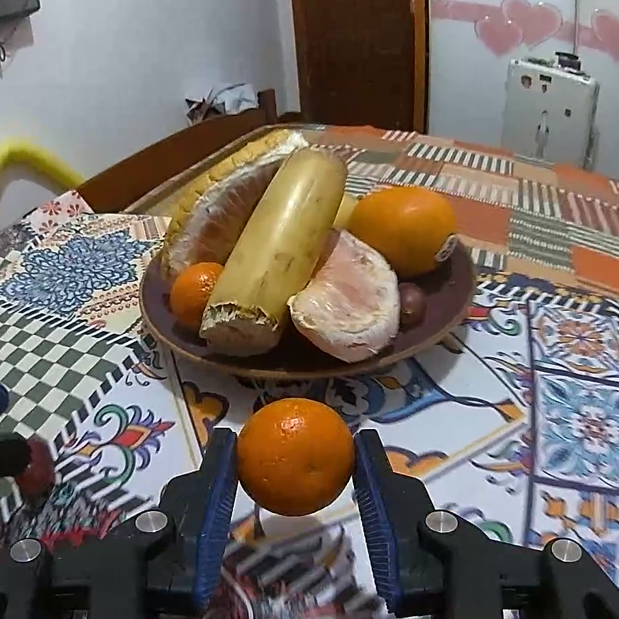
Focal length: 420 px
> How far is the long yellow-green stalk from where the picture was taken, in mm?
174mm
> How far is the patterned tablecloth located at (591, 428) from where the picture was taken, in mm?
162mm
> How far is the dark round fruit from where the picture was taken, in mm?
200mm
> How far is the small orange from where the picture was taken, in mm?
106mm
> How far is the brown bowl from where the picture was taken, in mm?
184mm
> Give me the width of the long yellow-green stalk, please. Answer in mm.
37mm
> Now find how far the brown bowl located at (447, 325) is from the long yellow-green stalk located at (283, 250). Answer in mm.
81mm
